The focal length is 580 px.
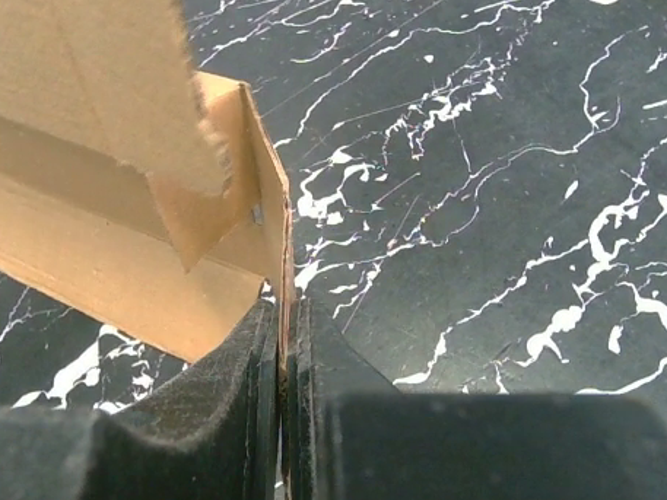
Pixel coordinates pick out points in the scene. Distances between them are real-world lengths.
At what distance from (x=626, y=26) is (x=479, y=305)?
0.167 m

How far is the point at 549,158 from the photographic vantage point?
267 mm

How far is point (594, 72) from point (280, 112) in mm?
158

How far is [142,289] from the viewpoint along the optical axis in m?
0.260

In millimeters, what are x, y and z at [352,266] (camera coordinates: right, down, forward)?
(8, 7, 261)

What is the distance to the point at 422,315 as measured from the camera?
246 millimetres

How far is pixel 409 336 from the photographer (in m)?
0.244

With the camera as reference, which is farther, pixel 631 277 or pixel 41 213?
pixel 41 213

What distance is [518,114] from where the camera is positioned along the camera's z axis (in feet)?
0.917

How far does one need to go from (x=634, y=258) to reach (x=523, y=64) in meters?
0.113

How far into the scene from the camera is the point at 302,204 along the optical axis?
0.913 feet

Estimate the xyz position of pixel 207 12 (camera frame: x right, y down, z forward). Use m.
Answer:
(-0.076, -0.144, 0.344)

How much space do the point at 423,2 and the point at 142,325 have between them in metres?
0.229

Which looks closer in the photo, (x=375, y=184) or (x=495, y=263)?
(x=495, y=263)

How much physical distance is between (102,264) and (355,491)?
248 mm

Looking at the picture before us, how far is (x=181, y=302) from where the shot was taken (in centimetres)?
25.5

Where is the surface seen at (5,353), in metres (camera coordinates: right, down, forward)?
(-0.159, 0.050, 0.271)

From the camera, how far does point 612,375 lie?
224mm

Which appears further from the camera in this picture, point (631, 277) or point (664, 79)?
point (664, 79)

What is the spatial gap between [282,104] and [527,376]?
182 mm

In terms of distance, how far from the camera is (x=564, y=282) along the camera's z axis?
243mm
